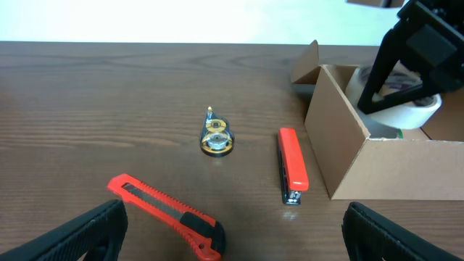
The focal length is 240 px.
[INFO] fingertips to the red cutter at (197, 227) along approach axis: 9.0 cm
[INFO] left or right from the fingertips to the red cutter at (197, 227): Left
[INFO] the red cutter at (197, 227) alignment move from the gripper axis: 3.5 cm to the left; 10.9 cm down
